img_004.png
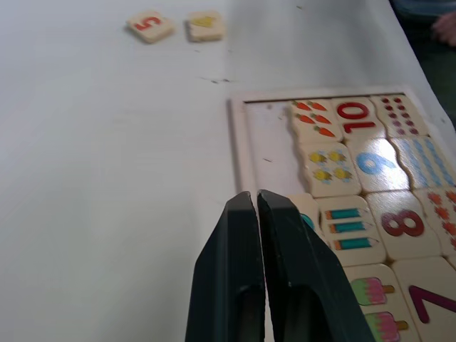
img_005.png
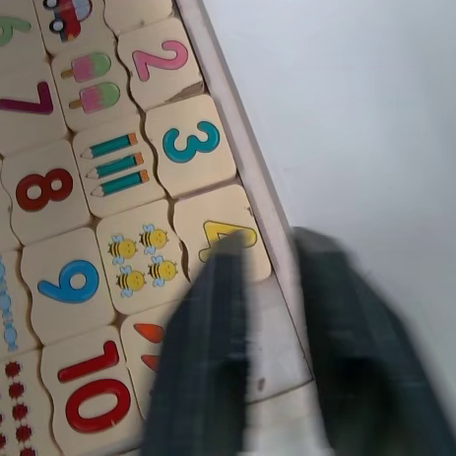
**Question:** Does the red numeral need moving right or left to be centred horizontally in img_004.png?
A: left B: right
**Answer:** A

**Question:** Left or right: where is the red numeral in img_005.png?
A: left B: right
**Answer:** A

